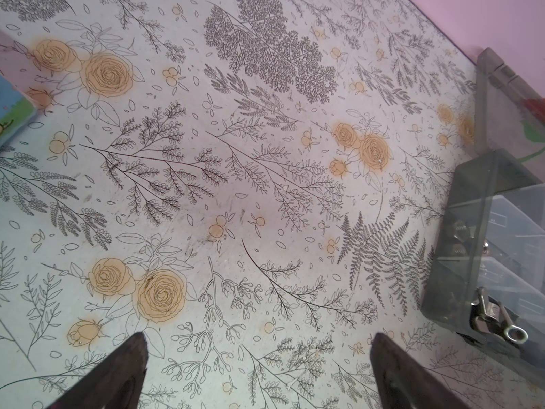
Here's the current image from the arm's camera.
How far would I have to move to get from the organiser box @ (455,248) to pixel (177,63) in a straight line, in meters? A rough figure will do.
~0.34 m

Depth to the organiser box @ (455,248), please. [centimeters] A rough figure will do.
~26 cm

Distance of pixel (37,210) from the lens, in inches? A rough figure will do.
~6 in

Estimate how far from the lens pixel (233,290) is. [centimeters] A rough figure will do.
~20 cm

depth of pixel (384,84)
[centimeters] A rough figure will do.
~31 cm

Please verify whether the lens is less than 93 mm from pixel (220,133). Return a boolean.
false

